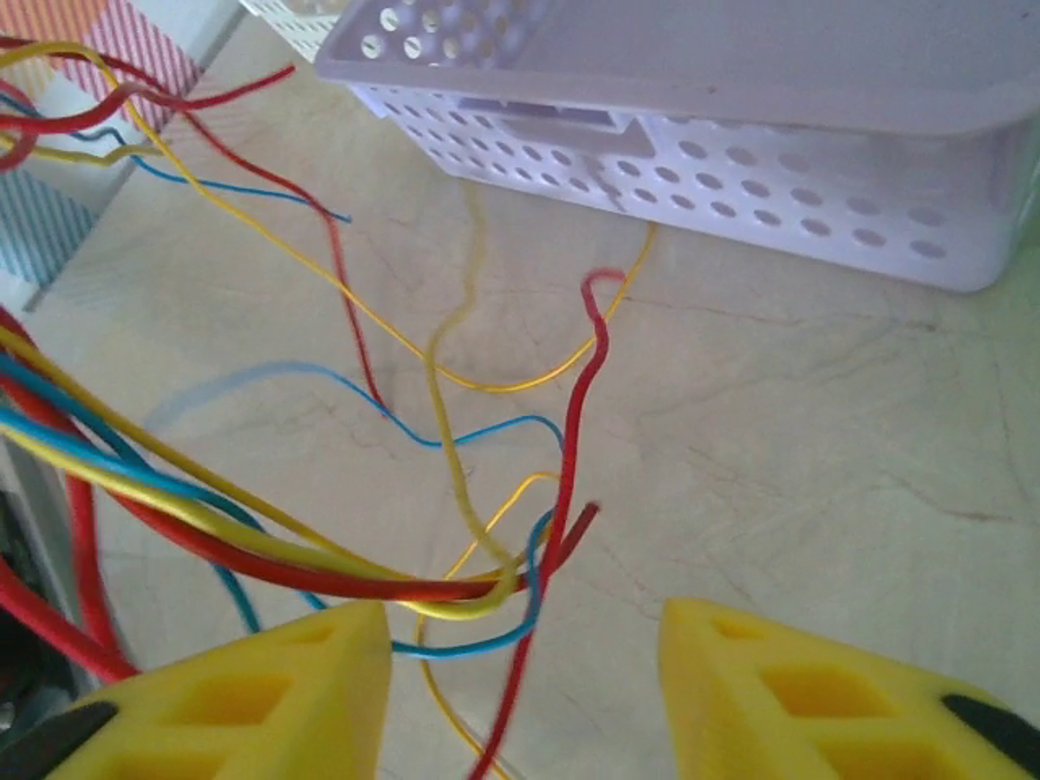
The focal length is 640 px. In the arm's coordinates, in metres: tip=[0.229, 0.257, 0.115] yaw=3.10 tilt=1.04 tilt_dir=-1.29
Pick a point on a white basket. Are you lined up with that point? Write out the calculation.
White basket: at (865, 134)
Spot straight below the gripper: (707, 681)
Gap right in the picture ≈ 0.065 m
Gap up in the picture ≈ 0.088 m
Picture right, in the arm's axes = (cos(yaw), sin(yaw)) = (cos(3.10), sin(3.10)) = (-0.999, 0.042)
Picture up, in the arm's axes = (-sin(yaw), cos(yaw)) = (-0.042, -0.999)
Move = gap right × picture right + gap up × picture up = 0.065 × (-0.999, 0.042) + 0.088 × (-0.042, -0.999) = (-0.069, -0.085) m
New position = tip + move = (0.229, 0.257) + (-0.069, -0.085) = (0.160, 0.172) m
Distance to move = √((-0.069)² + (-0.085)²) = 0.109 m
Lined up (within 0.02 m)? 0.109 ≥ 0.02, so no
